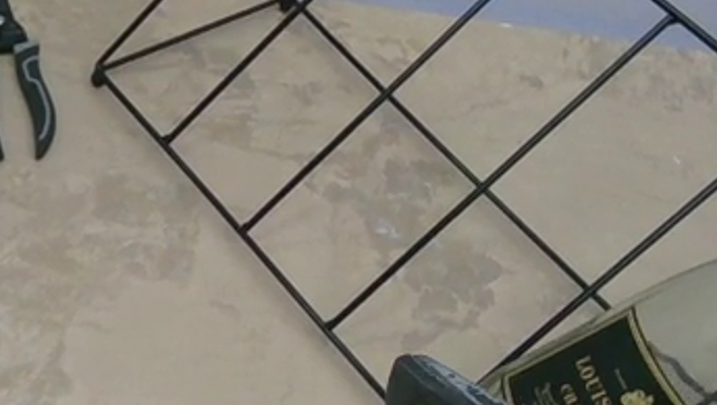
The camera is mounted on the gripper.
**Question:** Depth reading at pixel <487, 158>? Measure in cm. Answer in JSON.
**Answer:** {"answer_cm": 74.7}

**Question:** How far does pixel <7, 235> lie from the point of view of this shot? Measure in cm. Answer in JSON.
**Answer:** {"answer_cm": 54.8}

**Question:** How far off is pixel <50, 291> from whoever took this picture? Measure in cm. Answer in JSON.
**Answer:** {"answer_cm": 53.7}

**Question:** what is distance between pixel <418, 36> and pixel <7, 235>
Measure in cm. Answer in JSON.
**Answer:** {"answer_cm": 41.3}

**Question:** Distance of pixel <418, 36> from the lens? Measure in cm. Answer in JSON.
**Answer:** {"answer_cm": 81.0}

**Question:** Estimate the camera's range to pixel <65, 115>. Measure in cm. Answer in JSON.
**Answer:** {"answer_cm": 62.0}

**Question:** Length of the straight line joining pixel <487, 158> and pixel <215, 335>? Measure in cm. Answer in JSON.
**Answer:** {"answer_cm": 28.8}

